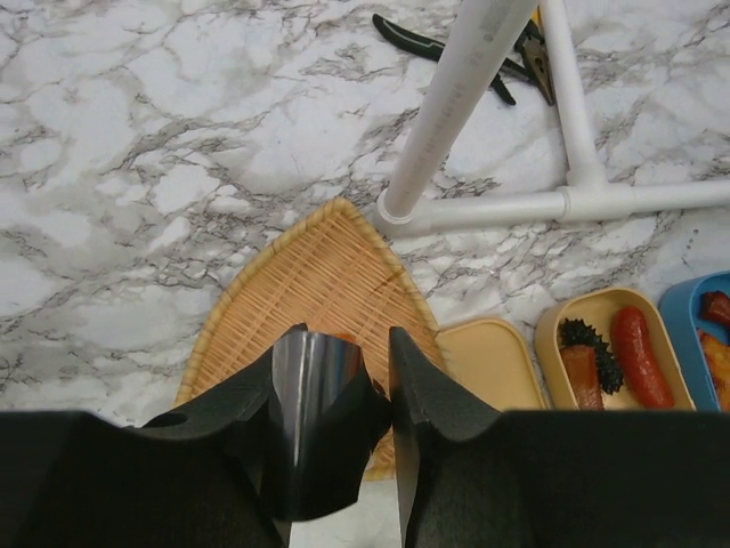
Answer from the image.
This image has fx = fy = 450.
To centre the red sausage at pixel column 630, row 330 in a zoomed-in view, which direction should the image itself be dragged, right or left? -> Left
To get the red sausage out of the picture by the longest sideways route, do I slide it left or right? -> Left
